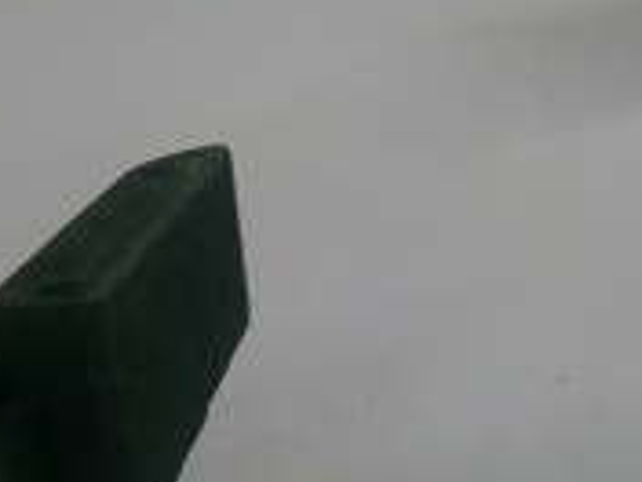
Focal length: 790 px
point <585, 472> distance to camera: 15.0 cm
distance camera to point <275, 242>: 20.4 cm
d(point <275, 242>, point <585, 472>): 9.4 cm
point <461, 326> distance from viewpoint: 18.1 cm
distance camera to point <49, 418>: 8.0 cm
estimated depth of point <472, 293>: 18.8 cm
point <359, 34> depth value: 28.4 cm
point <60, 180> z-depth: 22.4 cm
